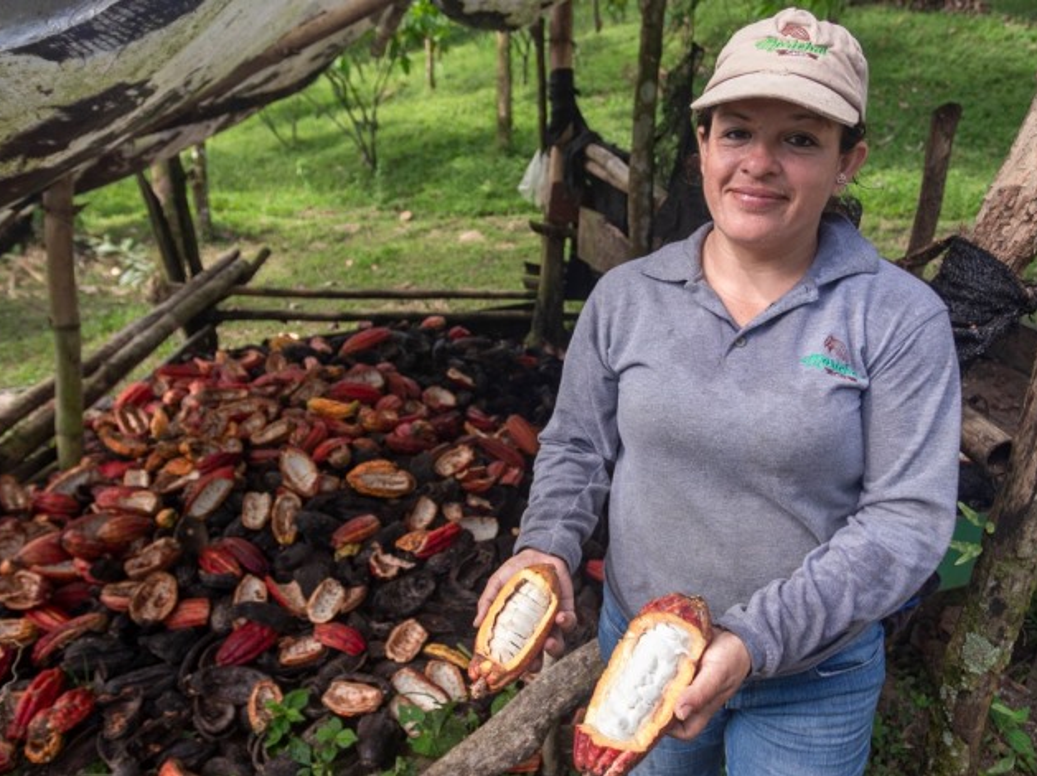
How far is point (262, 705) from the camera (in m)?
2.600
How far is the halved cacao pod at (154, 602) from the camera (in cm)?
292.0
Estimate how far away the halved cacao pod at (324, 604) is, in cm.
289.3
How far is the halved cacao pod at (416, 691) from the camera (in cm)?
262.9
